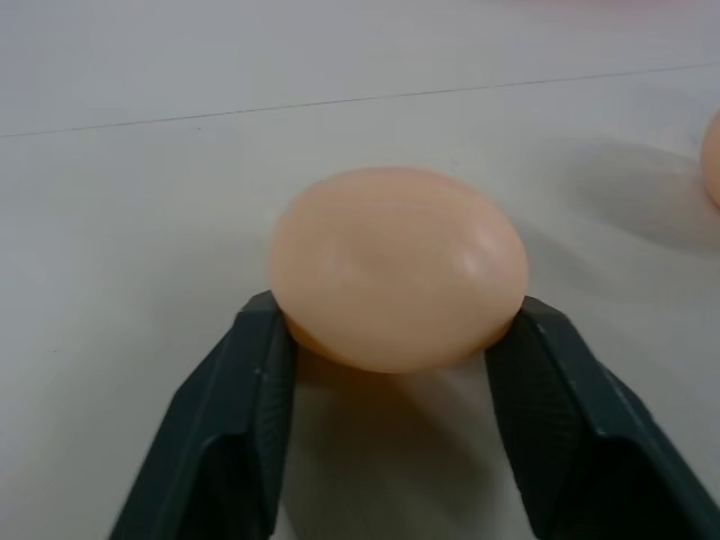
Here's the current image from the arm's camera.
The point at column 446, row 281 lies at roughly 75 mm from the camera.
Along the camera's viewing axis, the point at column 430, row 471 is 78 mm out.
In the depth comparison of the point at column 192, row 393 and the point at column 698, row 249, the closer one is the point at column 192, row 393.
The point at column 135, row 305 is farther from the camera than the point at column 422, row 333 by 20 mm.
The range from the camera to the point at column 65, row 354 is 92 mm.
